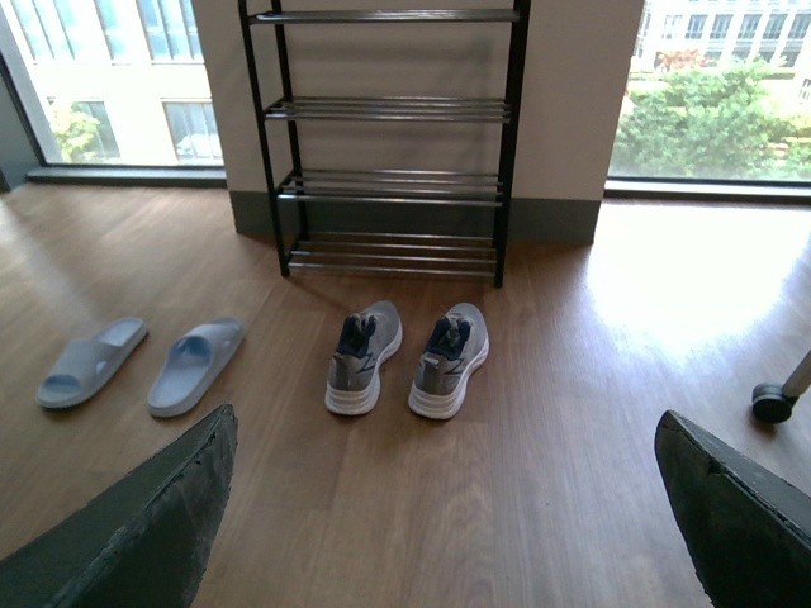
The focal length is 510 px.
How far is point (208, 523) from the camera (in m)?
0.087
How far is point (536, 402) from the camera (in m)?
0.834
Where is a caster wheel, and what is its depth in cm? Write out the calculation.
Location: (773, 405)
Edges: (774, 385), (774, 423)
Apparent span = 423 − 385 = 38 px
Real span ≈ 6.2 cm
Depth = focal length × real span ÷ apparent span = 510 × 6.2 ÷ 38 = 83.2 cm
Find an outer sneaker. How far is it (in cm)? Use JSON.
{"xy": [458, 348], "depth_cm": 84.3}
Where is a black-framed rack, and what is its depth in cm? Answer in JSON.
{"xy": [479, 189], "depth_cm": 126.8}
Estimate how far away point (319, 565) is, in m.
0.614
